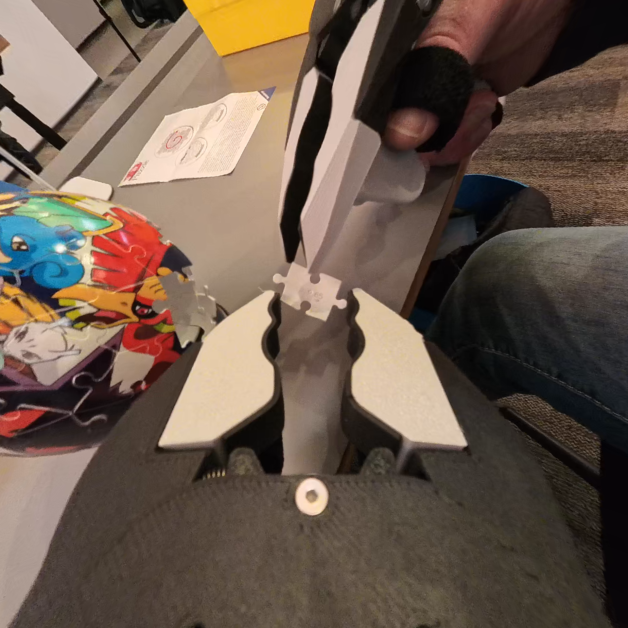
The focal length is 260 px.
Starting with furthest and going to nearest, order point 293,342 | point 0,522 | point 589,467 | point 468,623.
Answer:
point 589,467 → point 0,522 → point 293,342 → point 468,623

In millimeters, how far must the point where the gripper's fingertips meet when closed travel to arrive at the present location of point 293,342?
46

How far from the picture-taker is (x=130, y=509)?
0.166 feet

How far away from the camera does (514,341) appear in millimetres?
253

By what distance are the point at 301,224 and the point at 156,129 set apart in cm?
44.0

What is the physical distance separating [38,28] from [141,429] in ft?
17.532

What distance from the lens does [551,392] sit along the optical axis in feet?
0.779

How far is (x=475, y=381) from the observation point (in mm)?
334

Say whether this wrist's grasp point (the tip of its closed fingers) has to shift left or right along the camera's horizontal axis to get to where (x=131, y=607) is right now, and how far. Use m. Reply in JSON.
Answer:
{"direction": "left", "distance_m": 0.026}

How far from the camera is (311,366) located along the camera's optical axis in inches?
6.44

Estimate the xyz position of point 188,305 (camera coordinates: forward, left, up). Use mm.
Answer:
(131, 62, 4)

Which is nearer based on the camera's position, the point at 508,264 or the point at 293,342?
the point at 293,342

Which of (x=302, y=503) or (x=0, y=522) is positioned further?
(x=0, y=522)

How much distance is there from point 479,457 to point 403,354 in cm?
3.4

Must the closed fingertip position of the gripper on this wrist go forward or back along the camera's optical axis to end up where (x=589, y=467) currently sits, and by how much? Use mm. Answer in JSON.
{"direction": "forward", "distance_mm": 338}

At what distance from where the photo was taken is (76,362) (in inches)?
3.68

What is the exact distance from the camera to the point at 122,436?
0.207ft

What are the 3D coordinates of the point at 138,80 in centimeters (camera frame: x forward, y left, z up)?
(55.2, 36.7, 48.9)

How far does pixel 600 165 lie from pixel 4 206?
1336 millimetres

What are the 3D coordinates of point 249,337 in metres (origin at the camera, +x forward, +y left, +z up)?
(0.094, 0.023, -0.008)

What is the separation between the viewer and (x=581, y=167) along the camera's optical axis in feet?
2.813

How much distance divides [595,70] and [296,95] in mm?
1574

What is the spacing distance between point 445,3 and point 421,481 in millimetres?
170

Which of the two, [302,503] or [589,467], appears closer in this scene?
[302,503]

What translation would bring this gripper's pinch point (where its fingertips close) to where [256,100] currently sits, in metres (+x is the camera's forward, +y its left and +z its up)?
(0.188, 0.072, 0.257)

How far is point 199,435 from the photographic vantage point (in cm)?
6.3

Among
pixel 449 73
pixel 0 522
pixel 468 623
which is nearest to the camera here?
pixel 468 623
